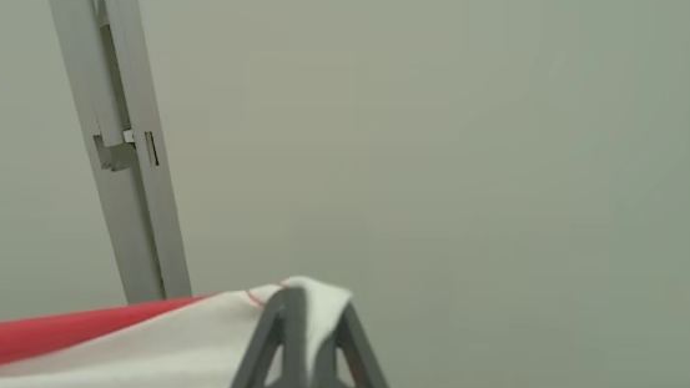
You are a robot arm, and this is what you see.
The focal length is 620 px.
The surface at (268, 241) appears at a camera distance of 65.0 centimeters.
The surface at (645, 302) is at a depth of 68.0 centimeters.
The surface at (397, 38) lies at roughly 59.8 centimeters from the camera.
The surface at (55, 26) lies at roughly 58.0 centimeters from the camera.
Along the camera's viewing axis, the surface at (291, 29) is 59.1 centimeters out.
